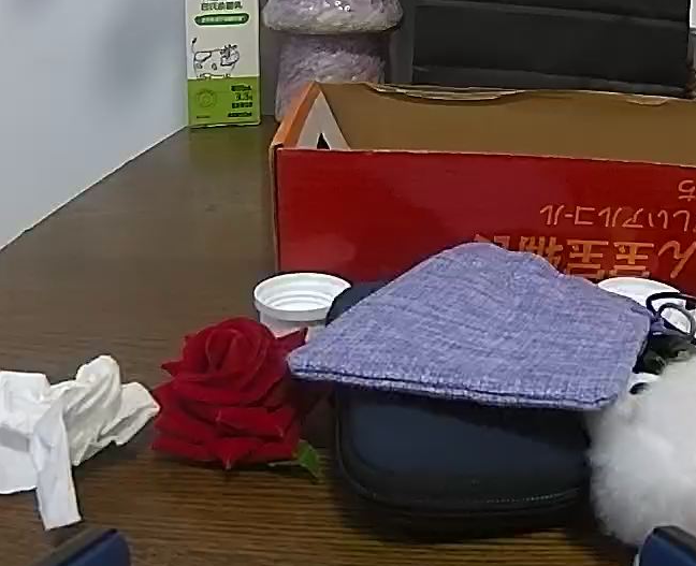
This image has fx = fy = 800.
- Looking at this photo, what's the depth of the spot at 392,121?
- 55.2 cm
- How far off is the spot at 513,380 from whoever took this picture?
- 21.7 cm
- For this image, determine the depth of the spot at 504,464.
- 20.8 cm
